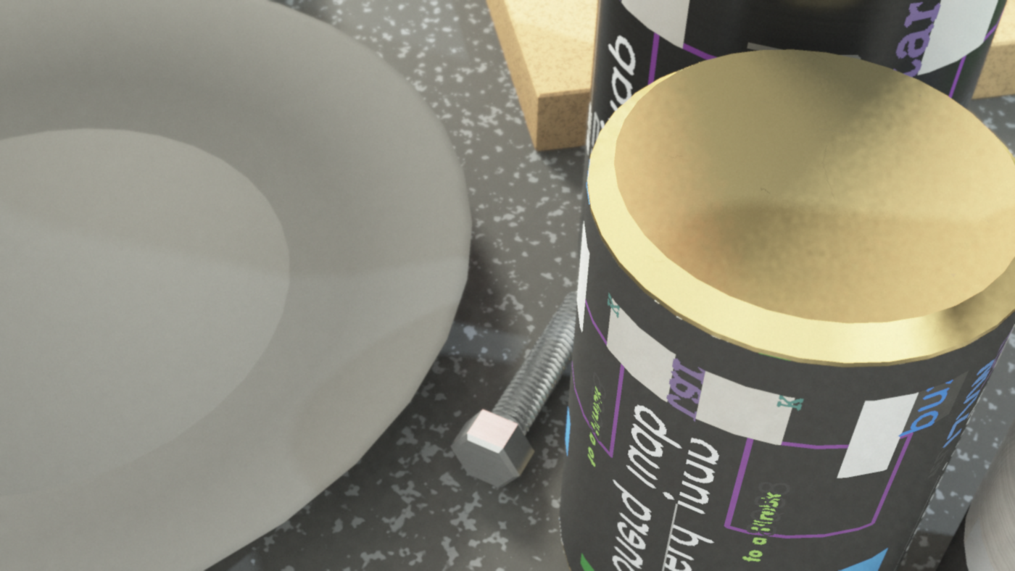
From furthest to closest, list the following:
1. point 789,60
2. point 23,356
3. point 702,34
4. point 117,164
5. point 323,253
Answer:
point 117,164
point 323,253
point 23,356
point 702,34
point 789,60

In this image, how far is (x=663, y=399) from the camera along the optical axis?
0.20 m

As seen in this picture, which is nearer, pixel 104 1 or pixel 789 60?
pixel 789 60

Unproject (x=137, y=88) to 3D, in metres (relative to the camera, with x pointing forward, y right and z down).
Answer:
(0.374, -0.112, -0.060)

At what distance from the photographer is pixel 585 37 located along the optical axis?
374mm

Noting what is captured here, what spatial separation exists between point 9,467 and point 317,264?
0.297ft

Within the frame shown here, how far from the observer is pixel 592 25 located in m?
0.38

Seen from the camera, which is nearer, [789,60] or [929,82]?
[789,60]

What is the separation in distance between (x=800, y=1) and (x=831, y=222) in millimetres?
58

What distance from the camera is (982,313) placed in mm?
183

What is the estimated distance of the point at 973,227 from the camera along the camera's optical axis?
19.2 centimetres

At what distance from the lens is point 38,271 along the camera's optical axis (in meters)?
0.33

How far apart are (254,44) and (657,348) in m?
0.22

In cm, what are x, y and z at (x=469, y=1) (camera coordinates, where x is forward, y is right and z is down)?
(42.4, -1.3, -9.7)

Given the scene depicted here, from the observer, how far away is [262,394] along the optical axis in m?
0.30

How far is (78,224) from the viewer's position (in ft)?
1.12

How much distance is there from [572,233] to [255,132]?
0.10 m
